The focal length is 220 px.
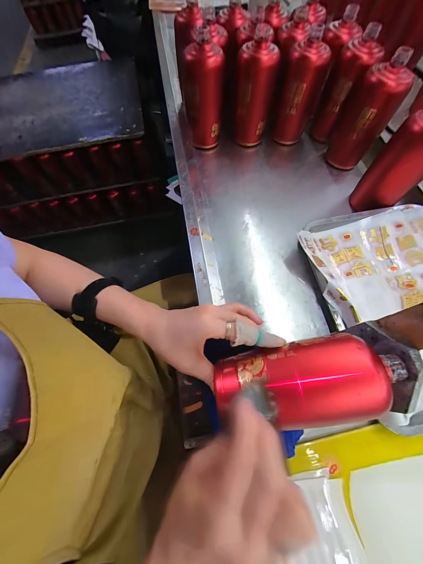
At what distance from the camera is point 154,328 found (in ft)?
0.854

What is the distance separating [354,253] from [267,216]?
176 millimetres

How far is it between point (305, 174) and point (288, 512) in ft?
1.830

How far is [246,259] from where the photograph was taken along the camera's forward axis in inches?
16.29

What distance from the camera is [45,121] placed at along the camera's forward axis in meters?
0.897

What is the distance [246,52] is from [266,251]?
38.4 centimetres

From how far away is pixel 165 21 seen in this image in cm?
93.0

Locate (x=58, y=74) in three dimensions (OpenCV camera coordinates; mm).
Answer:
(-712, -964, 1035)

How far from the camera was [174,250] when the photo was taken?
124.4cm

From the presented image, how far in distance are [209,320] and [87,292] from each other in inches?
6.94

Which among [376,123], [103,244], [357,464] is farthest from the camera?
[103,244]

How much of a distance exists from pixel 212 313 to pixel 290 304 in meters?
0.186

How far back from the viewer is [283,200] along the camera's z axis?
468 mm

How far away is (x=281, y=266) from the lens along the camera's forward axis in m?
0.412

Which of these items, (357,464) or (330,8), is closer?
(357,464)

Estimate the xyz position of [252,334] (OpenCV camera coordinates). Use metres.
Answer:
(0.044, 0.056, 0.241)

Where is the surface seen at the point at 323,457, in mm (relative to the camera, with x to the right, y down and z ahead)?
(144, 224, 286)

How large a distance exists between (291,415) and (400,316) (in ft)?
0.510

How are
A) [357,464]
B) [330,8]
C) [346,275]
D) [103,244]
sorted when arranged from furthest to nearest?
[103,244] → [330,8] → [346,275] → [357,464]

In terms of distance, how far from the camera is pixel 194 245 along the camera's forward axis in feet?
1.372

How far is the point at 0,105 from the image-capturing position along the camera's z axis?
976 mm

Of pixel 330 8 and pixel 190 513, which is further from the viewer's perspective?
pixel 330 8

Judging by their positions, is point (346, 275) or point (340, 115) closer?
point (346, 275)
